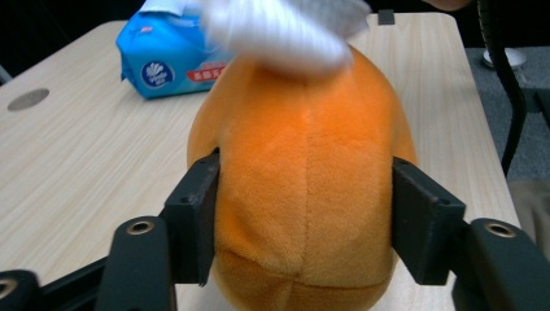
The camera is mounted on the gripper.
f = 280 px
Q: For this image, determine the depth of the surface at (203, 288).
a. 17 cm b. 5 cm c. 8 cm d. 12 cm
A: a
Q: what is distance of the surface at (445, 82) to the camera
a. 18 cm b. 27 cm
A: b
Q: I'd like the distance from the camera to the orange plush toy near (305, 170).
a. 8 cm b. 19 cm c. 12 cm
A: a
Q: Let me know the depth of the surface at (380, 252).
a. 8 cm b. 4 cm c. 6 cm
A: a
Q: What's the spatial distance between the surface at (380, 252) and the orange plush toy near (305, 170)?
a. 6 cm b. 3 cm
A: b
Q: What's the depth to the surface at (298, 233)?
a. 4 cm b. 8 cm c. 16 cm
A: b
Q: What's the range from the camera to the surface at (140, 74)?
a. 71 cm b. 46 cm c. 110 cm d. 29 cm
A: d
